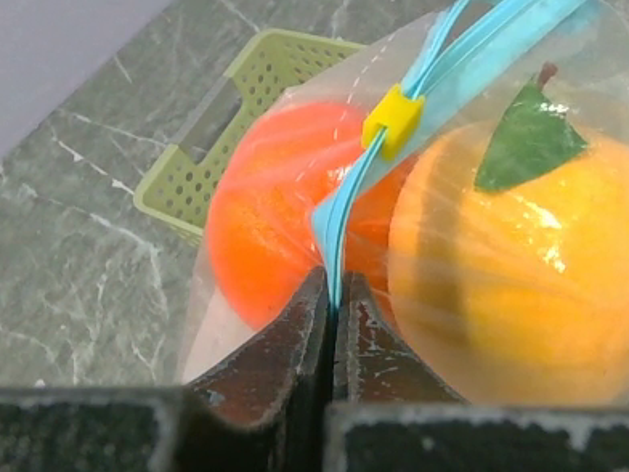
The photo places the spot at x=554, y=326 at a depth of 145 mm.
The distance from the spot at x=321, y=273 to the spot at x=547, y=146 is 63 mm.
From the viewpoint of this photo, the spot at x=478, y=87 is 143 mm away.
